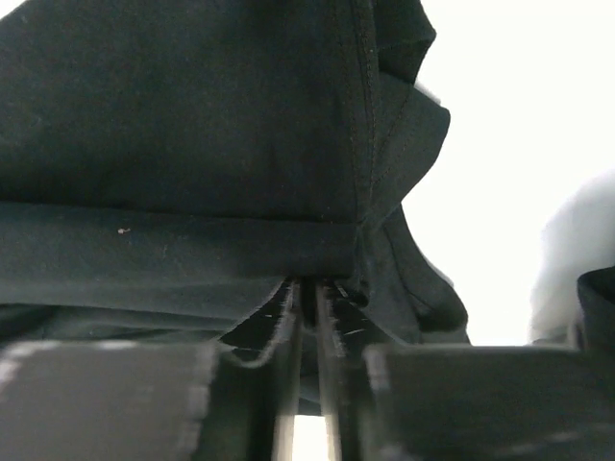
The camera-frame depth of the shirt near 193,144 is 15 cm.
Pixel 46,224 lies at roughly 15 cm from the camera.
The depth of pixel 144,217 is 15 cm.
